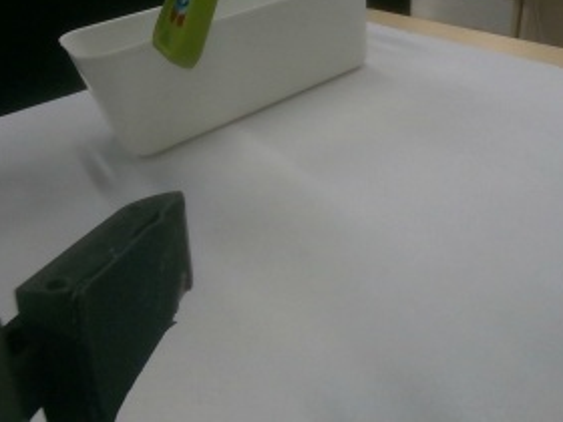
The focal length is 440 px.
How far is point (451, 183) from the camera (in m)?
0.305
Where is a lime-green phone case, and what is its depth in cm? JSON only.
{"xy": [183, 25], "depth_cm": 24.6}
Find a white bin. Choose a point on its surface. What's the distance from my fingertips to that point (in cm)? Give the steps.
Where the fingertips would meet: pixel (376, 205), depth ≈ 11.2 cm
White bin: pixel (286, 35), depth ≈ 39.8 cm
Forward = object depth - fingertip depth = 39.8 - 11.2 = 28.6 cm
Right of the fingertips ≈ -5.9 cm
Down from the fingertips ≈ -13.9 cm
Total distance = sqrt(forward^2 + right^2 + down^2) = sqrt(28.6^2 + (-5.9)^2 + (-13.9)^2) = 32.3 cm
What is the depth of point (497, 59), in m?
0.462
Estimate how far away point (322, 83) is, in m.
0.455
